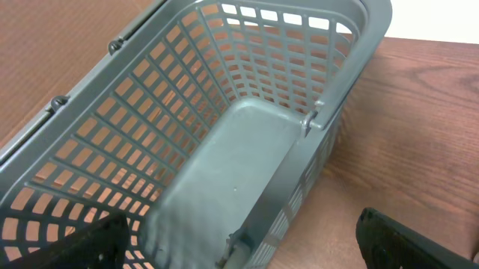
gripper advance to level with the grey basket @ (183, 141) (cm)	34
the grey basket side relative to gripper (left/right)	left
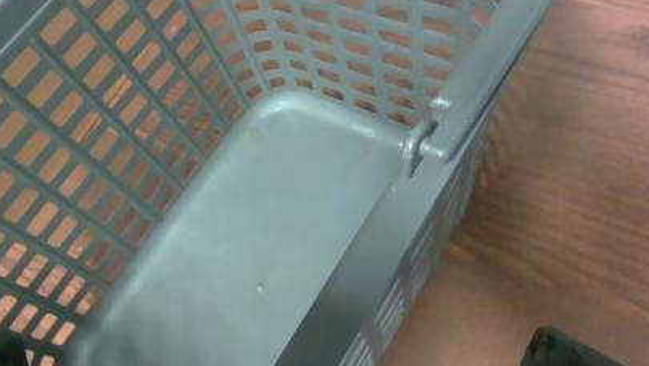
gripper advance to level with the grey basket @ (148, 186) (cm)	33
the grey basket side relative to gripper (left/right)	left
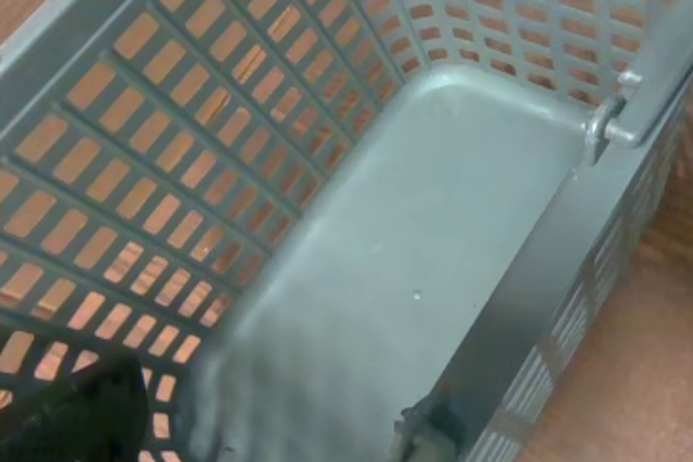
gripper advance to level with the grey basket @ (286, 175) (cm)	34
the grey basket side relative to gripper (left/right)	left
